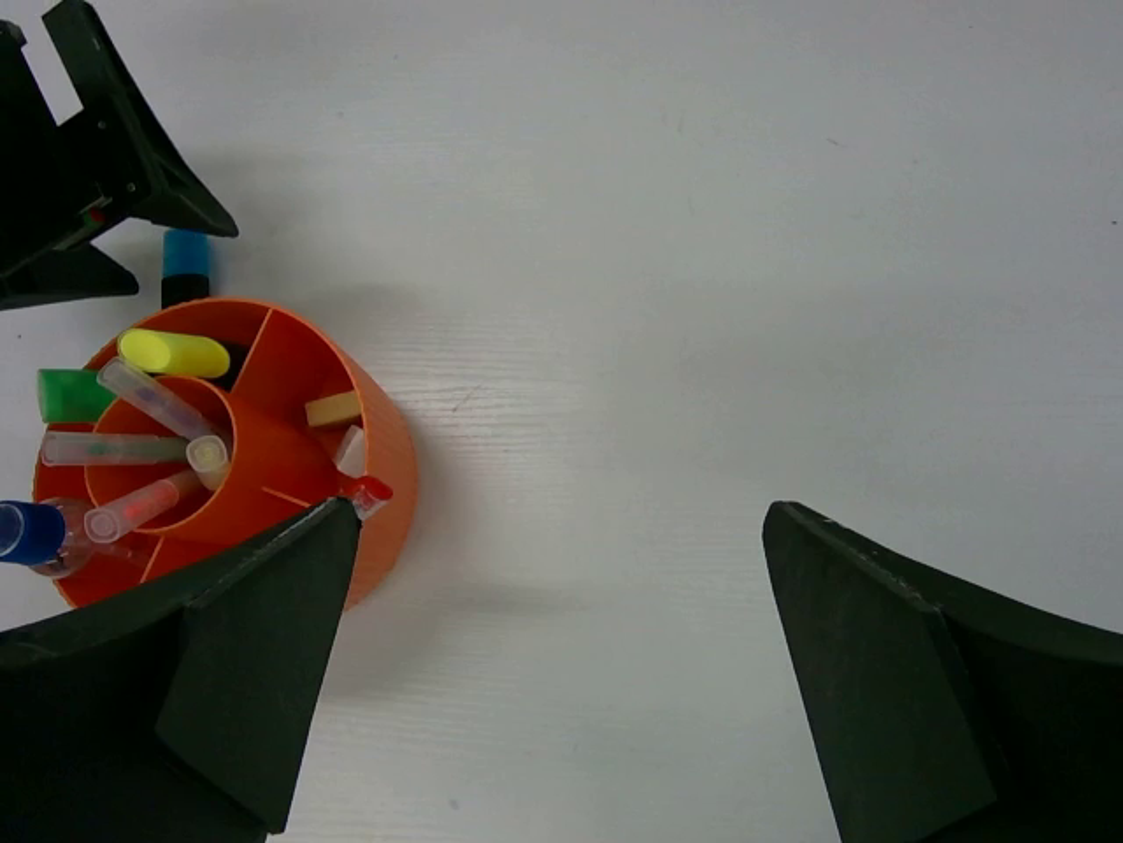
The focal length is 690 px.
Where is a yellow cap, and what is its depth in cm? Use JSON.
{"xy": [162, 352], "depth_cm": 26.1}
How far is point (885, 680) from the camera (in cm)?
9.3
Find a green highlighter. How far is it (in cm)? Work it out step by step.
Position in the image: (72, 396)
Edges: (77, 369), (77, 422)
Size in pixels = 422 − 369 = 53 px
Physical size ≈ 2.3 cm
Depth = focal length × physical size / size in pixels = 690 × 2.3 / 53 = 29.9 cm
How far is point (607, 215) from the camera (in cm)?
39.7
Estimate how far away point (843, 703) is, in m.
0.11
